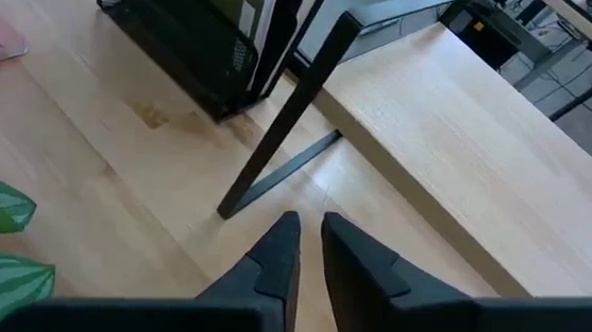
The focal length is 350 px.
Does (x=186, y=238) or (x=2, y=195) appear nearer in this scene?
(x=2, y=195)

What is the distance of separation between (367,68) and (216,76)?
16.9cm

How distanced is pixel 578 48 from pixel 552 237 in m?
2.623

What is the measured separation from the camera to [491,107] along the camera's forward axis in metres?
0.242

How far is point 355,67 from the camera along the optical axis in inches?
7.49

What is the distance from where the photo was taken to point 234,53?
11.77 inches

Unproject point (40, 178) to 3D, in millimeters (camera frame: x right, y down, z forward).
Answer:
(-170, 8, 223)

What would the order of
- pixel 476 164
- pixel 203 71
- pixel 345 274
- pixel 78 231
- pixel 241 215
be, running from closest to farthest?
pixel 345 274 < pixel 476 164 < pixel 78 231 < pixel 241 215 < pixel 203 71

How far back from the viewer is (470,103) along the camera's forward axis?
0.231 meters

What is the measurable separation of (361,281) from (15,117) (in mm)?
279

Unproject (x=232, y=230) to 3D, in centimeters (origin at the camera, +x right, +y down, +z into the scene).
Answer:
(-4.9, 5.0, 26.6)

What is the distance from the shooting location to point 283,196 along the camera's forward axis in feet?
1.008

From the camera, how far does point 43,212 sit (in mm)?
212

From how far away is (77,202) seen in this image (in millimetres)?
226

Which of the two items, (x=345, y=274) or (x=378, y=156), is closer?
(x=345, y=274)

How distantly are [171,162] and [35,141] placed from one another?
0.093 m

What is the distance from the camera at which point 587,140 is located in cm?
286.5

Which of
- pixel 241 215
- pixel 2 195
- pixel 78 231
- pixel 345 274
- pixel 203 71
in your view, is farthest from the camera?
pixel 203 71

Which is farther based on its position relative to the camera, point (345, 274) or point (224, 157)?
point (224, 157)

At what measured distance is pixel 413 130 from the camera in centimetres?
18.0

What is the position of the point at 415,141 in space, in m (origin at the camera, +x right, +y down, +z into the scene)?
(0.059, -0.012, 0.174)

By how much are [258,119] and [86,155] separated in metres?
0.159

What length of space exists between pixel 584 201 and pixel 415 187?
5.68 inches
